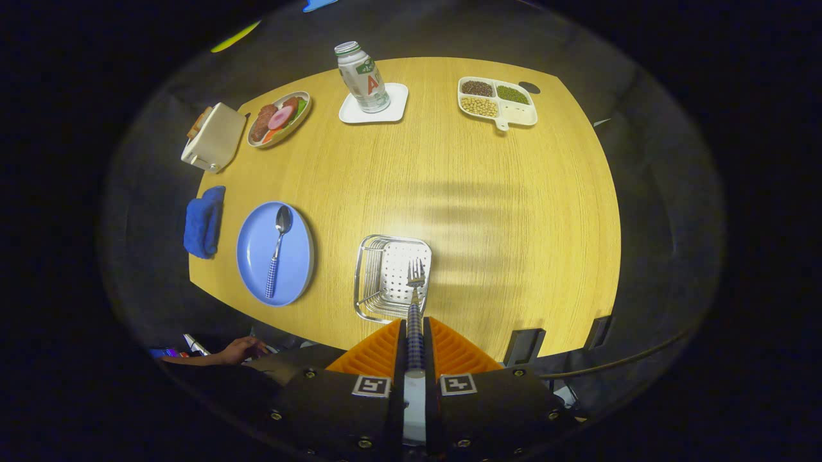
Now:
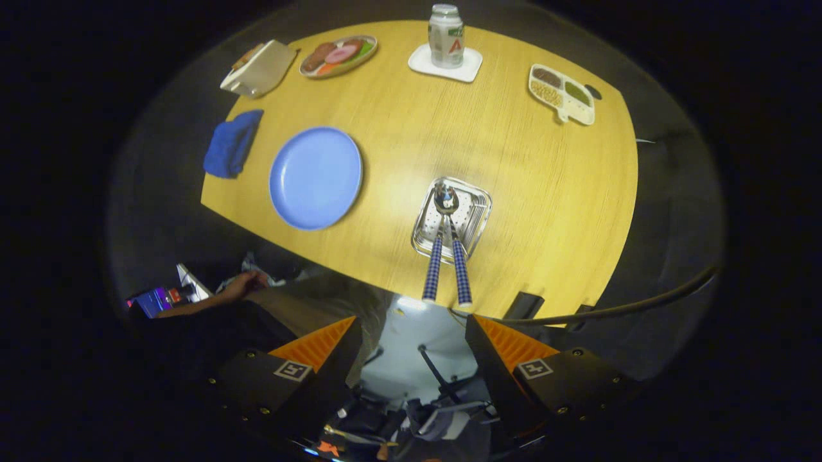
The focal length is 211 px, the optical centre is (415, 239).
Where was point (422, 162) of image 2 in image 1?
[368, 222]
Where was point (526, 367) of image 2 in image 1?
on the gripper
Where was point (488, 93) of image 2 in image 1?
[420, 126]
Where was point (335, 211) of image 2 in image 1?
[297, 287]
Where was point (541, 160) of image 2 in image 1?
[492, 183]
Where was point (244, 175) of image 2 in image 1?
[219, 255]
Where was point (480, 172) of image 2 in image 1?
[429, 217]
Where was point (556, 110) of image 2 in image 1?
[494, 121]
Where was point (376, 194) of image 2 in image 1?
[331, 262]
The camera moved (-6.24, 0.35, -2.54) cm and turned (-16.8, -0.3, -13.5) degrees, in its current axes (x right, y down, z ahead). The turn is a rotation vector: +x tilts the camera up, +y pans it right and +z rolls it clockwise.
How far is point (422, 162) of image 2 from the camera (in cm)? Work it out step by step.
Match in image 1: (368, 222)
Lens distortion: too large to triangulate
Depth by eye ≈ 32.0 cm
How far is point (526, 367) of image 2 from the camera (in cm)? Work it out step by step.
Match in image 1: it moves with the camera, so can't triangulate
Depth by eye ≈ 6.7 cm
